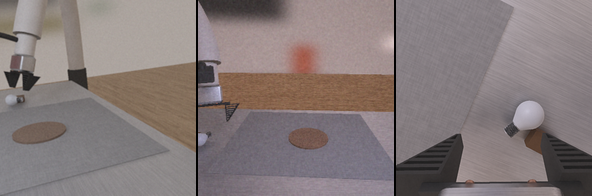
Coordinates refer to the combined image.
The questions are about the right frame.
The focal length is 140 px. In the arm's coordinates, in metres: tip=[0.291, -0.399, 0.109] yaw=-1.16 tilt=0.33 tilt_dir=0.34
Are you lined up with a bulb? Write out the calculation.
Bulb: pixel (525, 118)
Spot straight below the gripper: (501, 121)
Offset right in the picture: about 0.024 m
Offset up in the picture: about 0.013 m
Picture right, in the arm's axes = (cos(yaw), sin(yaw)) = (cos(-1.16), sin(-1.16)) = (0.399, -0.917)
Picture up, in the arm's axes = (-sin(yaw), cos(yaw)) = (0.917, 0.399)
Move = offset right * picture right + offset up * picture up = 0.024 * (0.399, -0.917) + 0.013 * (0.917, 0.399) = (0.021, -0.017) m
Goal = tip + move = (0.291, -0.399) + (0.021, -0.017) = (0.312, -0.416) m
Length of the move = sqrt(0.021^2 + (-0.017)^2) = 0.027 m
Lined up (within 0.02 m)? 0.027 >= 0.02, so no
